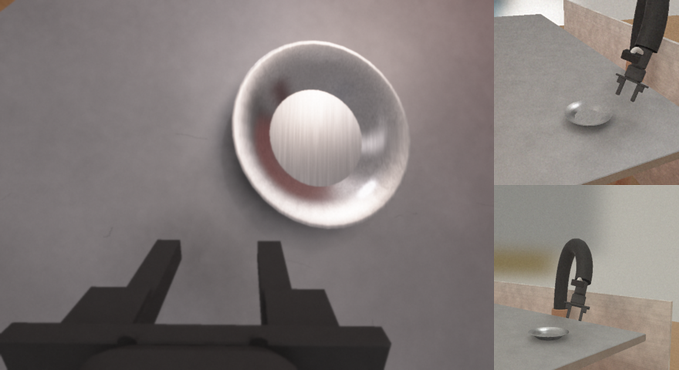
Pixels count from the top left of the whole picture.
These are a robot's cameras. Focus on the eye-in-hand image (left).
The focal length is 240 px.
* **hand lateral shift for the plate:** Right by 0.075 m.
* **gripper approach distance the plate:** 0.093 m.
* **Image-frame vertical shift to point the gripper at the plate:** Up.
